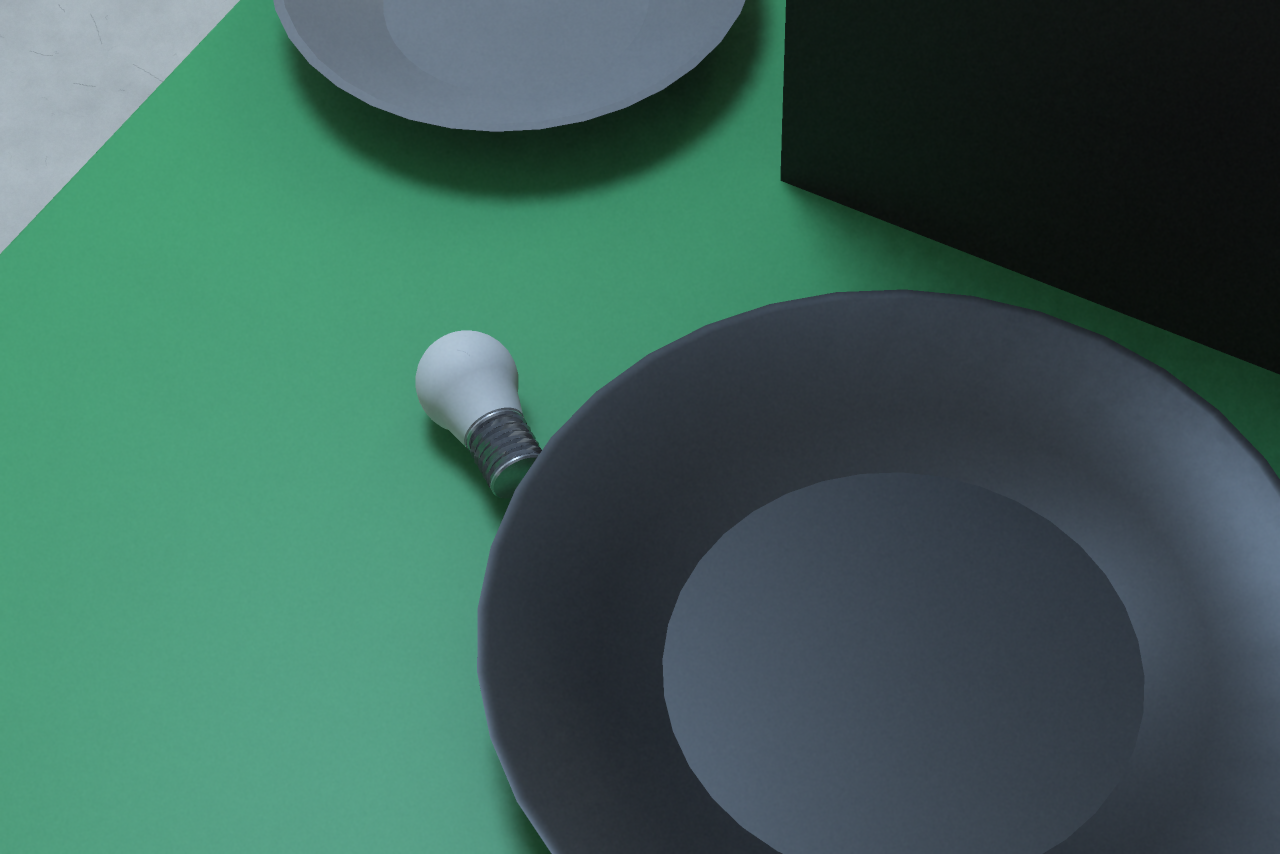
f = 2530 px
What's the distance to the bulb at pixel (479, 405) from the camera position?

65.2 cm

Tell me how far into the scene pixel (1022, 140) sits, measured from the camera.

66.2 cm

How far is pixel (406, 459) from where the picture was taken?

67.0 cm

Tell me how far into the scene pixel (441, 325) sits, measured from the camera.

69.6 cm

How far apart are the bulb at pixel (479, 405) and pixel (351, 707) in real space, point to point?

8.5 cm

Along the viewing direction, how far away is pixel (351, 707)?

62.5 cm

